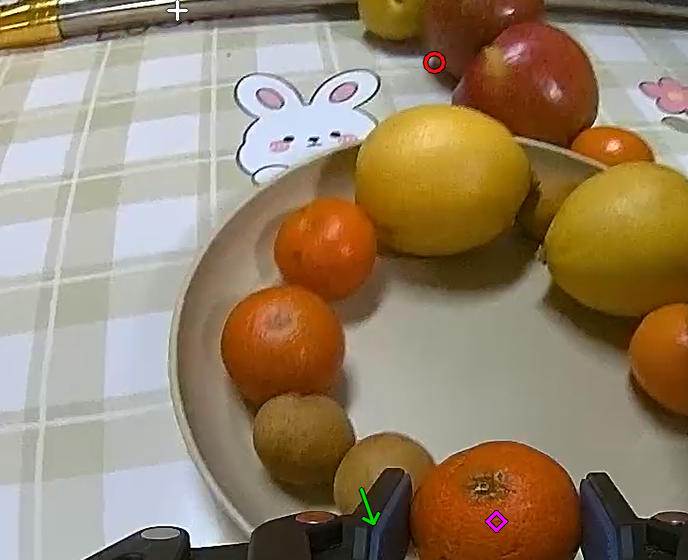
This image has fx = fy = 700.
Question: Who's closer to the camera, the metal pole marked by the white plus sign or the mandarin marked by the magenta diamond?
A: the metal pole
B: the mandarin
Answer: B

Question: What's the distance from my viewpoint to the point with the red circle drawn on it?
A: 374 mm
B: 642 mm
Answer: A

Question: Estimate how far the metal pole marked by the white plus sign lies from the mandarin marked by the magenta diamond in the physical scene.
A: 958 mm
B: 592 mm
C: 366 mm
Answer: C

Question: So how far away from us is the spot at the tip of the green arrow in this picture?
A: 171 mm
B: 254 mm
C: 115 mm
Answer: C

